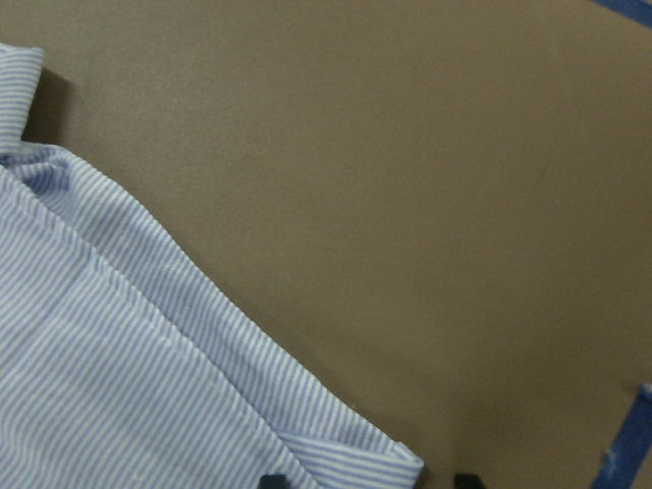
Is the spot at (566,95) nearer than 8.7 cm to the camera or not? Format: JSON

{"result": false}

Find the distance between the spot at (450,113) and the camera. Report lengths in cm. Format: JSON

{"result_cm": 18}

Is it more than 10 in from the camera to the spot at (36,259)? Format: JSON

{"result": false}

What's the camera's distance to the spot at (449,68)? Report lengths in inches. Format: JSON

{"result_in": 7}

